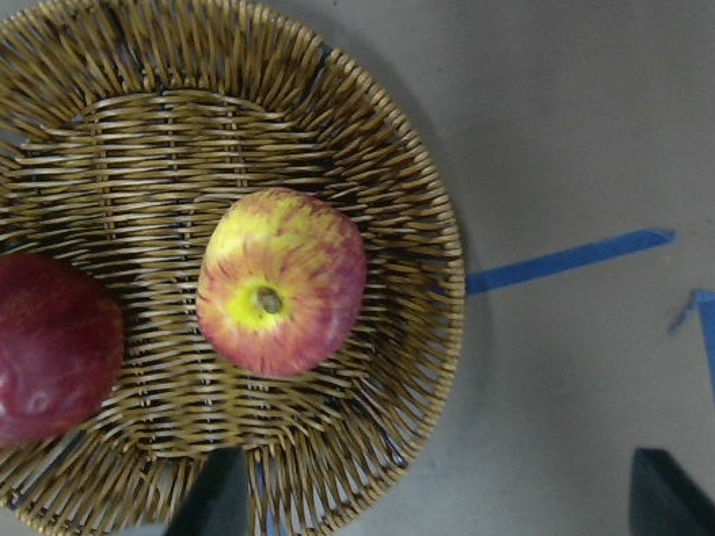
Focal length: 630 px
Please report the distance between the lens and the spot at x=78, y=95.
I'd estimate 26.9 centimeters.
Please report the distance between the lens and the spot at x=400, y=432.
I'd estimate 29.2 centimeters.
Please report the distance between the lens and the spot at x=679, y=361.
I'd estimate 29.6 centimeters.
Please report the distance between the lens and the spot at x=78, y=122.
I'd estimate 27.4 centimeters.
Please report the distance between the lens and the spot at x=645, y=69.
I'd estimate 27.5 centimeters.
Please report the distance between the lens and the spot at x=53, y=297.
I'd estimate 25.0 centimeters.
